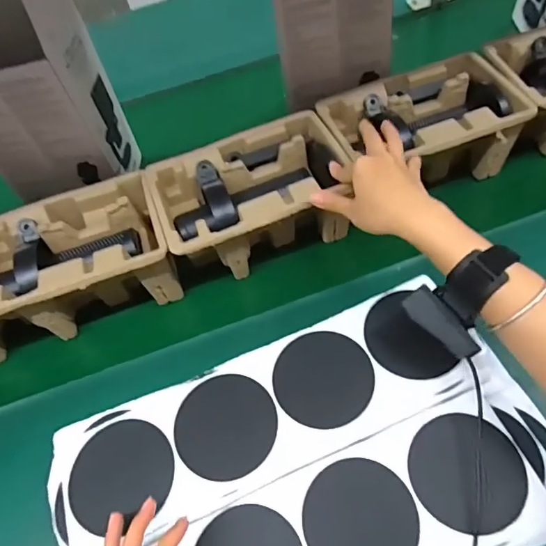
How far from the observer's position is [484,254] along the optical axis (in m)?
0.36

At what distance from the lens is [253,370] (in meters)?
0.45

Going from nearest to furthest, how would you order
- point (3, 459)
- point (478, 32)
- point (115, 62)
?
point (3, 459)
point (478, 32)
point (115, 62)

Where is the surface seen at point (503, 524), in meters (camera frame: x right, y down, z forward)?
(0.186, 0.203, 0.367)

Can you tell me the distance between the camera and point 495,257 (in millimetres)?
357

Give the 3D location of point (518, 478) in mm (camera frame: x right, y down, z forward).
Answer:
(207, 173, 382)

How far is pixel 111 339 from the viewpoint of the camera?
0.58 meters

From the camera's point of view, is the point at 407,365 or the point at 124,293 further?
the point at 124,293

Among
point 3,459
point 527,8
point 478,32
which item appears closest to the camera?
point 3,459

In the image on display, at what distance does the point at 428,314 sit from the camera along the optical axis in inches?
15.13

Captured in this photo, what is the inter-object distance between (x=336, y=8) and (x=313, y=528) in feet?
1.86

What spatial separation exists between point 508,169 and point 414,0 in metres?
0.43

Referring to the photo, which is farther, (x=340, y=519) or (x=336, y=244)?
(x=336, y=244)

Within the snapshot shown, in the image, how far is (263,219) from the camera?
489 mm

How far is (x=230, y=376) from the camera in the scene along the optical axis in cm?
44.6

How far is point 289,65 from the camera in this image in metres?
0.60

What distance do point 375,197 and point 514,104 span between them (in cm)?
26.5

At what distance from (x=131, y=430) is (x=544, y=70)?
671 millimetres

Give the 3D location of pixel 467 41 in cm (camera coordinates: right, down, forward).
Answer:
(37.8, -45.0, 88.4)

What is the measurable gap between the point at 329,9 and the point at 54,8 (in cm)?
31.5

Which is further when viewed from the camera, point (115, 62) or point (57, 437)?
point (115, 62)

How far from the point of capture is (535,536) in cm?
36.6

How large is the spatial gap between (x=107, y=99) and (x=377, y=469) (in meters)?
0.56
